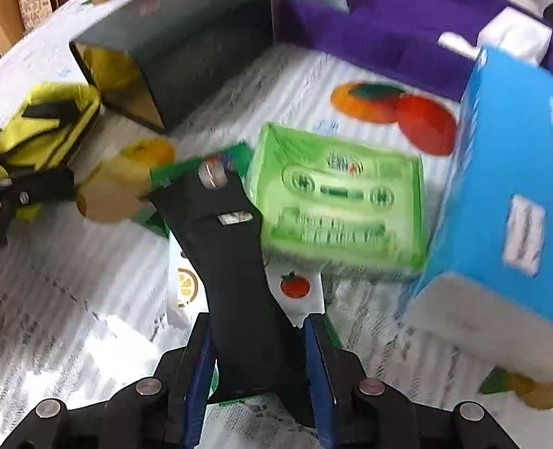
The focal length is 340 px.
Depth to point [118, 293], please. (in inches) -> 5.6 in.
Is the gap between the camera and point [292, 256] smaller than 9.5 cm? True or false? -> False.
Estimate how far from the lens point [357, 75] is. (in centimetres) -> 21.2 cm.
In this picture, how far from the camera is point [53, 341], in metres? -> 0.131 m.
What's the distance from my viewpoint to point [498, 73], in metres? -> 0.132 m.
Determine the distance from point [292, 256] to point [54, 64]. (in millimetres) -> 313 mm.
